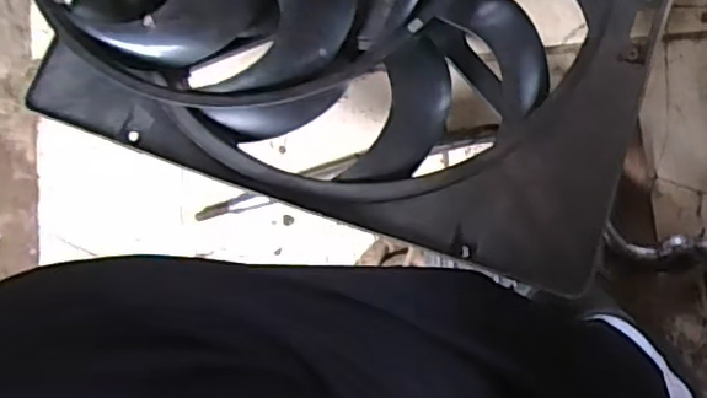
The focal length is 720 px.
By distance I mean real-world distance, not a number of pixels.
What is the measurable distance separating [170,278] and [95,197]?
1.388ft

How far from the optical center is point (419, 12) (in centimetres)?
51.4

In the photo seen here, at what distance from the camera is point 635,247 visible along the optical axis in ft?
1.805

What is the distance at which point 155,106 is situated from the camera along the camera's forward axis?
0.600 metres

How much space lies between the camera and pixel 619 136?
0.490 metres

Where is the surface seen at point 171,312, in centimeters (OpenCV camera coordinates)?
(-6.9, 4.3, 32.6)

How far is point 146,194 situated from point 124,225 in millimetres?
34

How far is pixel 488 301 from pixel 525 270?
51 millimetres

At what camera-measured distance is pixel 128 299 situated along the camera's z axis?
12.65 inches

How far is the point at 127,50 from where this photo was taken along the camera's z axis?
1.834ft

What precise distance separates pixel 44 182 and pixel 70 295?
1.502 ft

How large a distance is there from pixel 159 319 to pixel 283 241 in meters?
0.361

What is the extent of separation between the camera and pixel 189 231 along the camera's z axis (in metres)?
0.699

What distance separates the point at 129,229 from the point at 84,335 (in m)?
0.409

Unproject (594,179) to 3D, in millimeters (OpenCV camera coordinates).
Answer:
(172, -13, 493)

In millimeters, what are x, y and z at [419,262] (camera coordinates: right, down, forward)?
(61, 52, 628)

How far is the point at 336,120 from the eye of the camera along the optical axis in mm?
675

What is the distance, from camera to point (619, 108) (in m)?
0.492
